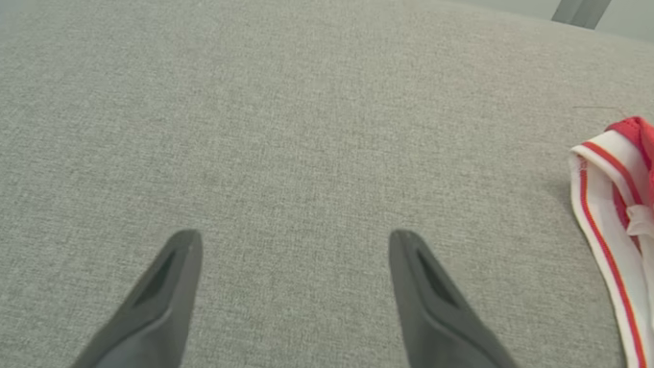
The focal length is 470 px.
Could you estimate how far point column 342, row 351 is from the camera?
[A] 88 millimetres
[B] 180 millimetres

[B]

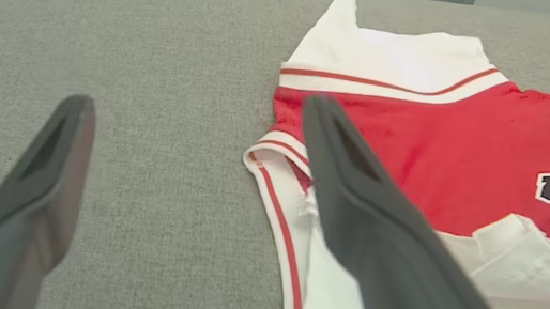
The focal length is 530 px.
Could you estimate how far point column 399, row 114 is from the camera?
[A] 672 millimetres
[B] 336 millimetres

[B]

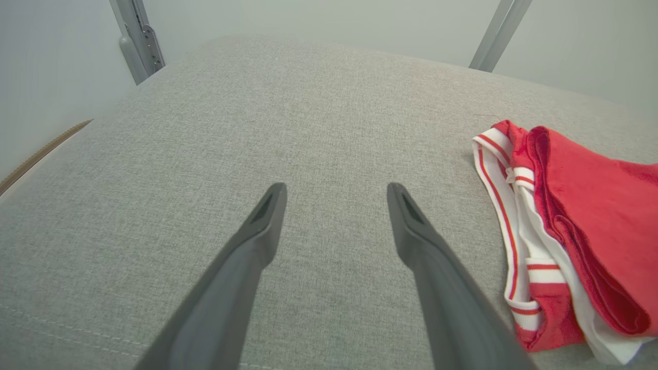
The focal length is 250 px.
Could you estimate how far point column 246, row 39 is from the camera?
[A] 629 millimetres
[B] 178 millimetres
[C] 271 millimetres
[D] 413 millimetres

[D]

